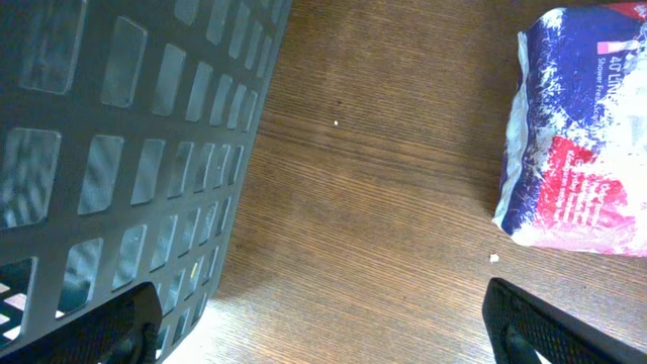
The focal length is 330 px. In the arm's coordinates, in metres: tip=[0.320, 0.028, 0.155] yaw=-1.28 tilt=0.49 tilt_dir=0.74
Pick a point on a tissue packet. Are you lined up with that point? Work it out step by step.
Tissue packet: at (571, 206)
Where the gripper would land: (371, 222)
Gap right in the picture ≈ 0.111 m
Gap up in the picture ≈ 0.020 m
Picture right, in the arm's axes = (cos(yaw), sin(yaw)) = (cos(-1.28), sin(-1.28)) = (0.287, -0.958)
Picture up, in the arm's axes = (-sin(yaw), cos(yaw)) = (0.958, 0.287)
Move = gap right × picture right + gap up × picture up = 0.111 × (0.287, -0.958) + 0.020 × (0.958, 0.287) = (0.051, -0.101) m
Target = tip + move = (0.320, 0.028) + (0.051, -0.101) = (0.371, -0.073) m
Length of the move = √(0.051² + (-0.101)²) = 0.113 m
Lined up (within 0.02 m)? 0.113 ≥ 0.02, so no
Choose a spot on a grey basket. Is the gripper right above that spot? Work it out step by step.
Grey basket: at (135, 76)
Where the gripper would land: (371, 222)
Gap right in the picture ≈ -0.067 m
Gap up in the picture ≈ 0.069 m
Picture right, in the arm's axes = (cos(yaw), sin(yaw)) = (cos(-1.28), sin(-1.28)) = (0.287, -0.958)
Picture up, in the arm's axes = (-sin(yaw), cos(yaw)) = (0.958, 0.287)
Move = gap right × picture right + gap up × picture up = -0.067 × (0.287, -0.958) + 0.069 × (0.958, 0.287) = (0.047, 0.084) m
Target = tip + move = (0.320, 0.028) + (0.047, 0.084) = (0.367, 0.112) m
Length of the move = √(0.047² + 0.084²) = 0.096 m
Lined up (within 0.02 m)? 0.096 ≥ 0.02, so no
